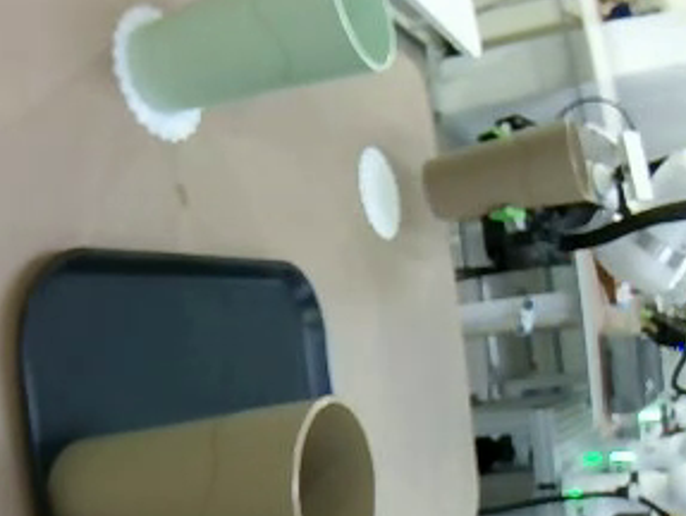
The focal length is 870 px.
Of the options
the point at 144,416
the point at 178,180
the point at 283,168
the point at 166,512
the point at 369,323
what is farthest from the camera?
the point at 369,323

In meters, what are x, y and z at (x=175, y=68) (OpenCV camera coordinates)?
(-0.106, -0.125, 0.550)

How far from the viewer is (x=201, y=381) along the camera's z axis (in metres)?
0.572

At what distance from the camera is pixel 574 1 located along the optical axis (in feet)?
11.554

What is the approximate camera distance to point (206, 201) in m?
0.619

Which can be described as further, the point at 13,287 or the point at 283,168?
the point at 283,168

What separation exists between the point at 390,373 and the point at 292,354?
0.688ft

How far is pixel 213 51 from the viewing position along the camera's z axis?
0.532 m

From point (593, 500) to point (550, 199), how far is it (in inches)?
63.10

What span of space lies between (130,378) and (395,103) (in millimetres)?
602

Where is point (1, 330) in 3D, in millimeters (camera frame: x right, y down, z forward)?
(-175, 34, 422)

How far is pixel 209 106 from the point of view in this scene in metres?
0.639

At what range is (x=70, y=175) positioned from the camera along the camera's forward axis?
490 millimetres

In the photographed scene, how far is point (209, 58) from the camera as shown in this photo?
1.756ft

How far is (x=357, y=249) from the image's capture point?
2.769 feet

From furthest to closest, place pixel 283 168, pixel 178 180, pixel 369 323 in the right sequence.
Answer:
pixel 369 323 → pixel 283 168 → pixel 178 180

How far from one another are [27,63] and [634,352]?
200.2 centimetres

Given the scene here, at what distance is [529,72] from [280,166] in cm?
317.7

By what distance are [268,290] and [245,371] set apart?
78 mm

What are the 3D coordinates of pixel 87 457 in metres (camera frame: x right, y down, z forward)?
(-0.130, 0.100, 0.420)

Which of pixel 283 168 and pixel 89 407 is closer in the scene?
pixel 89 407

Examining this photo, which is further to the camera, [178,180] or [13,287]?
[178,180]

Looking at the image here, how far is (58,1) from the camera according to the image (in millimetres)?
504
